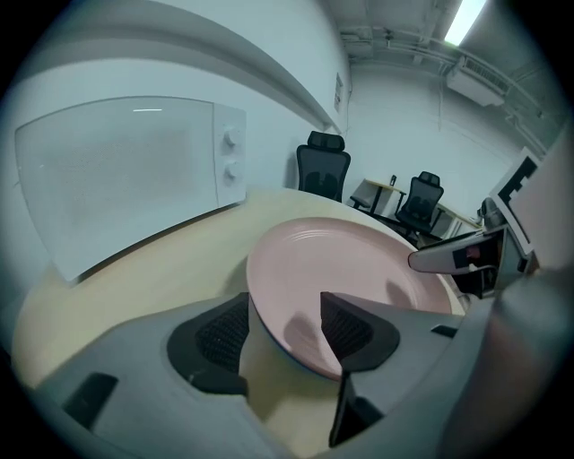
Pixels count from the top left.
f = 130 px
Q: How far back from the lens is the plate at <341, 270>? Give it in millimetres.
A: 153 mm
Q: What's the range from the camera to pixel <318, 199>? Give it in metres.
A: 0.52 m
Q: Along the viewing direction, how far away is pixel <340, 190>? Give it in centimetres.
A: 122 cm
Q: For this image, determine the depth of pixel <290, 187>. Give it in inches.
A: 57 in
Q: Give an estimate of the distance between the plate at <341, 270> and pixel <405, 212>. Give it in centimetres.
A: 239 cm
